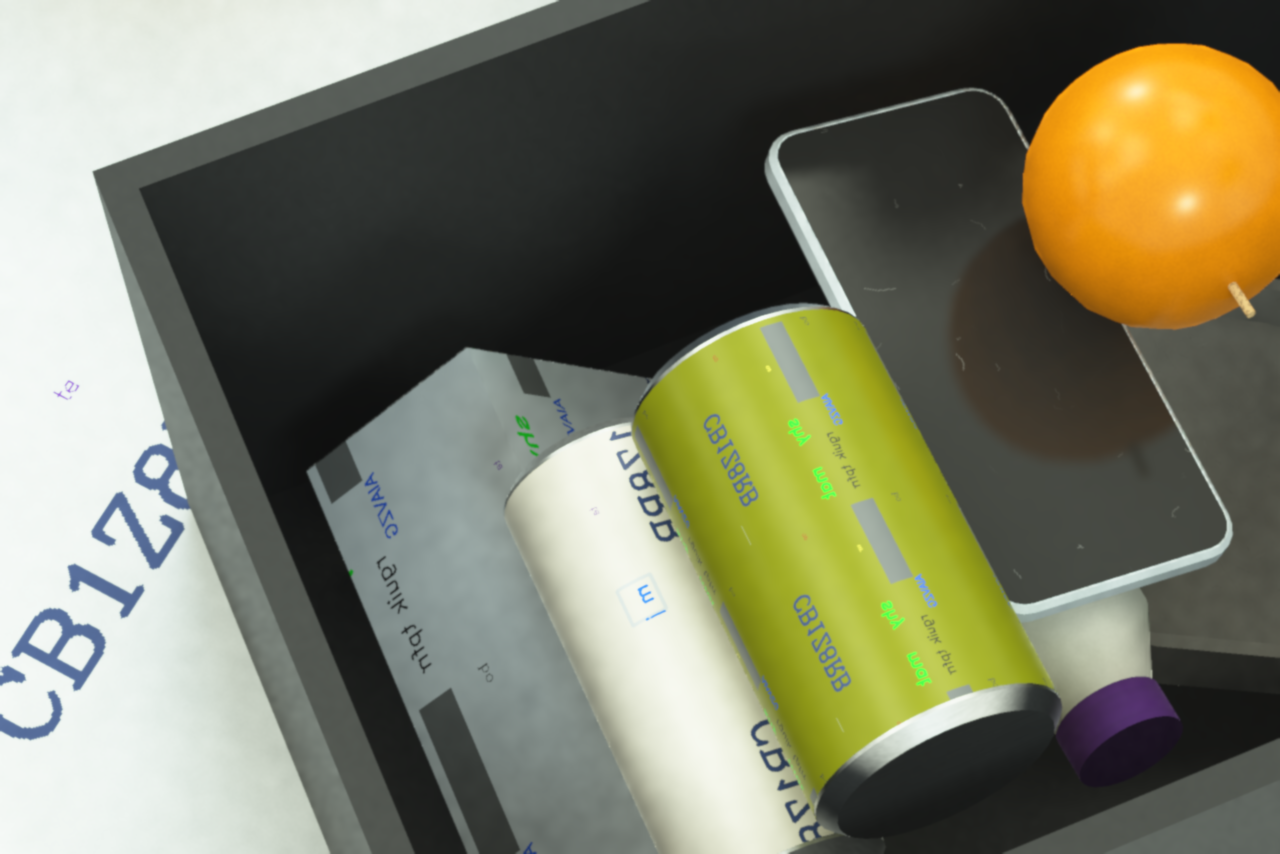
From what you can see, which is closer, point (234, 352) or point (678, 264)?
point (234, 352)

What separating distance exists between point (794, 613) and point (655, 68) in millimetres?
174

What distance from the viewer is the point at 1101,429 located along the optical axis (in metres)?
0.951

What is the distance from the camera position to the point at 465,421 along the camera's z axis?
100.4cm

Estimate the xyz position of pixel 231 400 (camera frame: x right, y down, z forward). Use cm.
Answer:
(-11.7, -0.8, 104.1)

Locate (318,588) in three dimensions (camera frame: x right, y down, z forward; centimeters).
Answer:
(-9.8, 4.9, 110.0)

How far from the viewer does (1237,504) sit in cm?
105.4

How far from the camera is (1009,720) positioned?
86.2 centimetres

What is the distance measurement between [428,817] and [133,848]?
88 millimetres

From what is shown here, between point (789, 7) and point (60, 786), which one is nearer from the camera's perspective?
point (789, 7)

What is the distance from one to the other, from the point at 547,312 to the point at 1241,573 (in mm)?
217

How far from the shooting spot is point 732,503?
88.5 centimetres

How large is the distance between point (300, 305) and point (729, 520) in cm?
17.6

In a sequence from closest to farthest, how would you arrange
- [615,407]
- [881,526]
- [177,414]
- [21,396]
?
[881,526], [177,414], [615,407], [21,396]

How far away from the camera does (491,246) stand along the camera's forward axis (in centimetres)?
102.1

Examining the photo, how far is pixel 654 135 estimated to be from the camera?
1002 mm

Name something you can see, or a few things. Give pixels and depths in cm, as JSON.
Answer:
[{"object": "can", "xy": [843, 571], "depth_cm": 86.7}]

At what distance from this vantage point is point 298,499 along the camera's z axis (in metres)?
1.111
